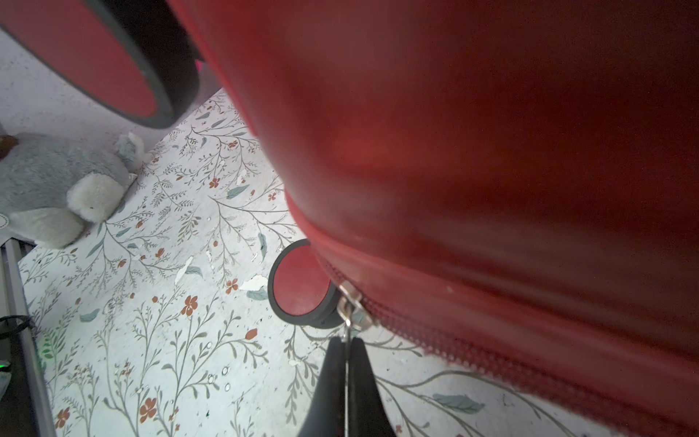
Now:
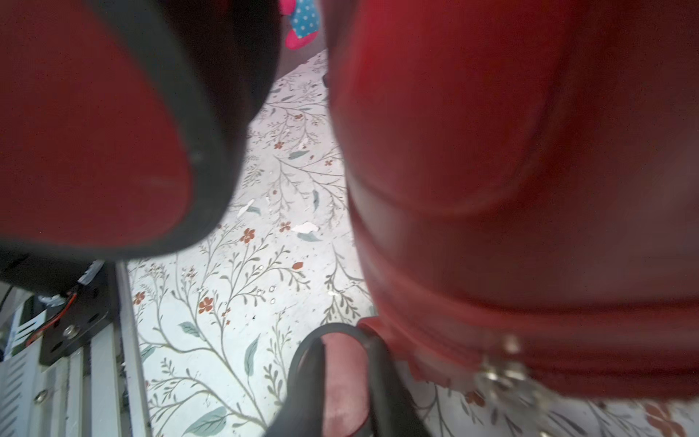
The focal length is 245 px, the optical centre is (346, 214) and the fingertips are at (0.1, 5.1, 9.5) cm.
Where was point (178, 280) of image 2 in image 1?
[111, 381]
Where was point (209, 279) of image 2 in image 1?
[149, 373]
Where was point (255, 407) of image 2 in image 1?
out of view
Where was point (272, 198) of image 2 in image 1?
[213, 252]
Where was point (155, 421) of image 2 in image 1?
out of view
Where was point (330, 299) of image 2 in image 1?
[292, 370]
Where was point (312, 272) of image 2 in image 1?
[269, 339]
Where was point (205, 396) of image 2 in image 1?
out of view
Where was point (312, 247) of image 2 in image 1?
[265, 306]
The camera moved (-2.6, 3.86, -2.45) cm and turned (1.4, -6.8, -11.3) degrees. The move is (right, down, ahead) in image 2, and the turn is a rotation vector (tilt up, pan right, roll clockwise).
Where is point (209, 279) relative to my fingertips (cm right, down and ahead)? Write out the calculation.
Same point in image 1: (149, 373)
Lens distortion: small, but non-square pixels can throw off triangulation
Depth by eye ≈ 26.0 cm
Right of the camera ≈ -14.6 cm
Down from the camera ≈ 6.5 cm
Offset = (right, down, depth) - fingertips = (-14.6, 6.5, 26.0) - (0.1, 5.1, 9.5) = (-14.7, 1.4, 16.5) cm
Is that point where the fingertips would close? no
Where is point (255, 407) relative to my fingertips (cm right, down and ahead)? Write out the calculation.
Same point in image 1: out of view, so can't triangulate
Depth by eye ≈ 17.6 cm
Right of the camera ≈ -6.6 cm
Down from the camera ≈ 13.0 cm
Offset = (right, down, depth) - fingertips = (-6.6, 13.0, 17.6) - (0.1, 5.1, 9.5) = (-6.7, 7.9, 8.1) cm
Is that point where the fingertips would close? no
